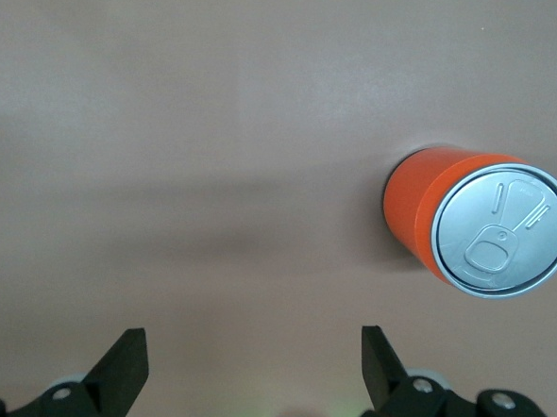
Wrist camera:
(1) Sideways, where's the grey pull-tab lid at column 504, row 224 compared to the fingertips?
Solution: Roughly 27.8 centimeters right for the grey pull-tab lid at column 504, row 224.
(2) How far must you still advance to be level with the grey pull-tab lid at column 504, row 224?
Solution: Close to 26.1 centimeters.
